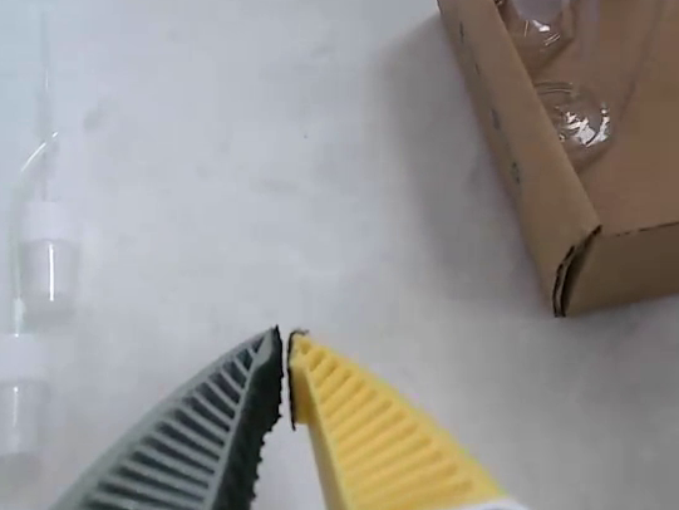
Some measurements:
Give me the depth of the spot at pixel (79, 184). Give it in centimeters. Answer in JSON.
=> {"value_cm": 28.8}
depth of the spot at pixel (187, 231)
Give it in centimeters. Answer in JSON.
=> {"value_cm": 26.2}
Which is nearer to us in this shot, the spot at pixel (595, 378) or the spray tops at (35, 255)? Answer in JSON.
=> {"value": "spot at pixel (595, 378)"}
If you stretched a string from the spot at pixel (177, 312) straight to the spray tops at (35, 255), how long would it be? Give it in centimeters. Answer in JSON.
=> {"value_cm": 8.1}
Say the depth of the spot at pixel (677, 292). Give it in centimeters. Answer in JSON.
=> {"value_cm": 22.4}
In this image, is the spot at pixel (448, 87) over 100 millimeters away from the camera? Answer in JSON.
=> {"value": true}
